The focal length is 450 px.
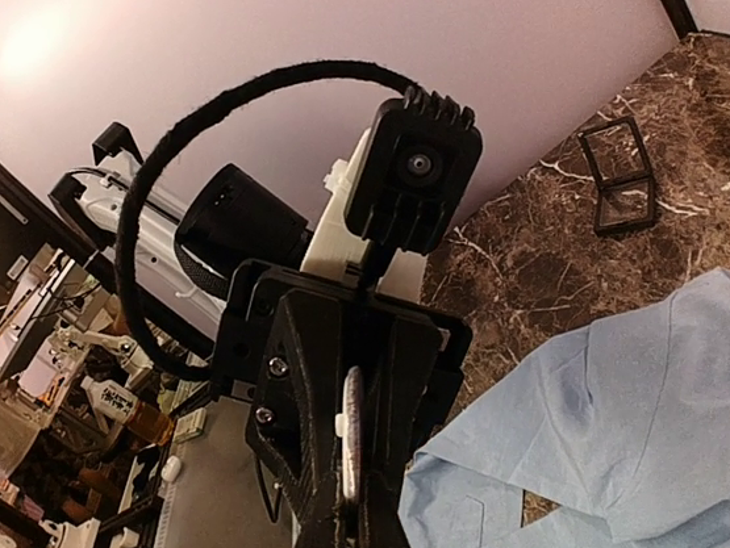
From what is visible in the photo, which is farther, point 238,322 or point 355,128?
point 355,128

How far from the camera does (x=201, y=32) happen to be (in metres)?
0.522

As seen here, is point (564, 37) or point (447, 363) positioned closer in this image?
point (447, 363)

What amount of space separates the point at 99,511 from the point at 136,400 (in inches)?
88.73

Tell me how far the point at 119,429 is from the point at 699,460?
3340mm

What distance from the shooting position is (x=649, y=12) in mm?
539

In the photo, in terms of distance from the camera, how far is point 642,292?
1.170 ft

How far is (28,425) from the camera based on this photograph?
83.70 inches

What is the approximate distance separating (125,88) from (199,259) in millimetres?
472

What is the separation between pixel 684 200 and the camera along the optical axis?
0.374 meters

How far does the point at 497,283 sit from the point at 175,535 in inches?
24.82

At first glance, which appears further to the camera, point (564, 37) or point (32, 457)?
point (32, 457)

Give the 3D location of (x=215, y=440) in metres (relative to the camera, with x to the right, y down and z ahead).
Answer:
(-0.262, 0.296, 0.729)

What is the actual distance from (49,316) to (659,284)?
1.005 metres

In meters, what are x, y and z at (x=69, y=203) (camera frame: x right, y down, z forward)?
(-0.252, -0.059, 0.323)

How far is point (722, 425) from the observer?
0.179 meters

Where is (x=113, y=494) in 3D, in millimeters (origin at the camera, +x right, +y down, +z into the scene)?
(-1649, 1482, 2422)

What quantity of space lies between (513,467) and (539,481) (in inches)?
1.14

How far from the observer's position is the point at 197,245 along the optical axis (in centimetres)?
23.6

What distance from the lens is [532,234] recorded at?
1.708ft

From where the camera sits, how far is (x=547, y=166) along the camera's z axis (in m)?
0.583

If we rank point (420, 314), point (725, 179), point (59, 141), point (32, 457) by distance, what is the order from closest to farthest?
1. point (420, 314)
2. point (725, 179)
3. point (59, 141)
4. point (32, 457)

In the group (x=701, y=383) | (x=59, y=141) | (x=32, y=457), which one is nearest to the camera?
(x=701, y=383)
